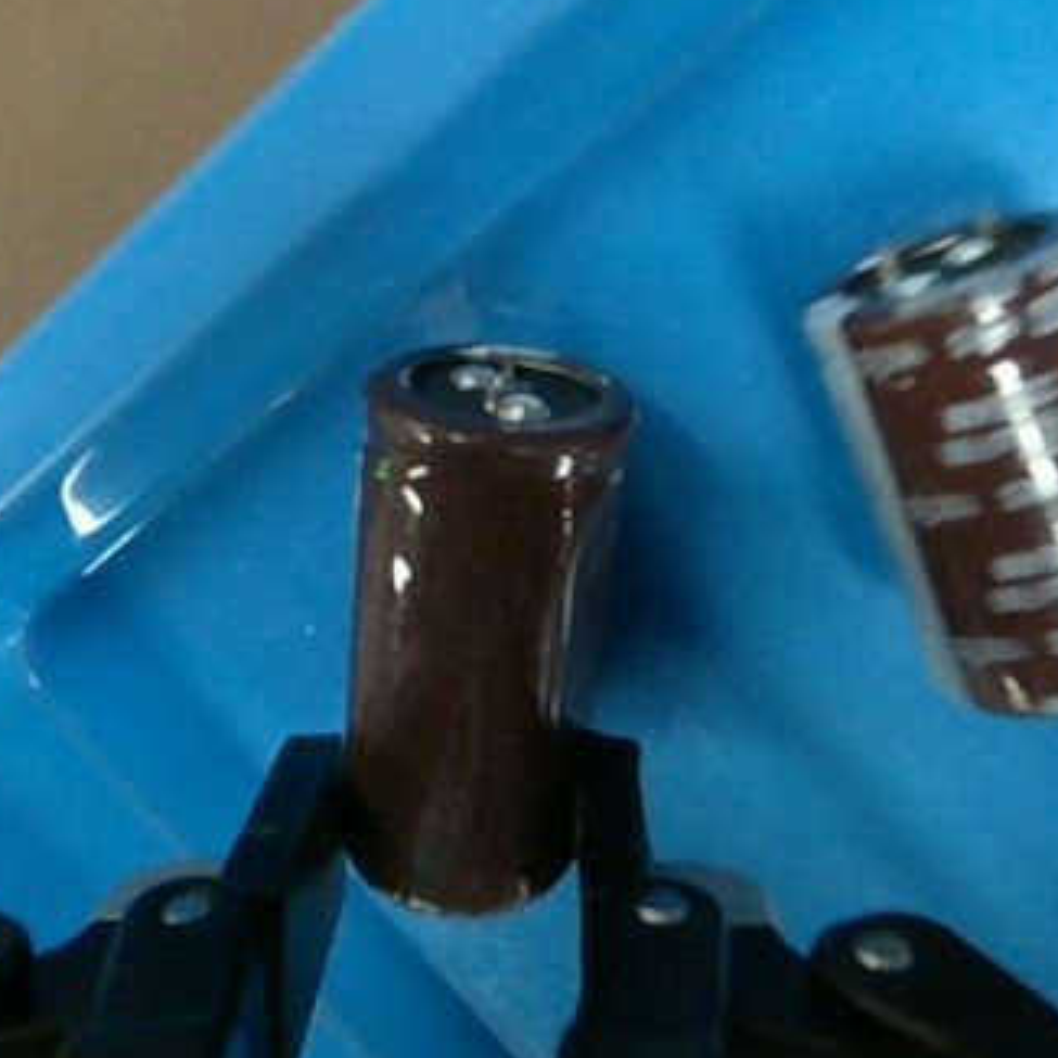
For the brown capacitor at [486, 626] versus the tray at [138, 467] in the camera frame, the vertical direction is down.
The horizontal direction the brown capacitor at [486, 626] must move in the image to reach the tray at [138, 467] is left.
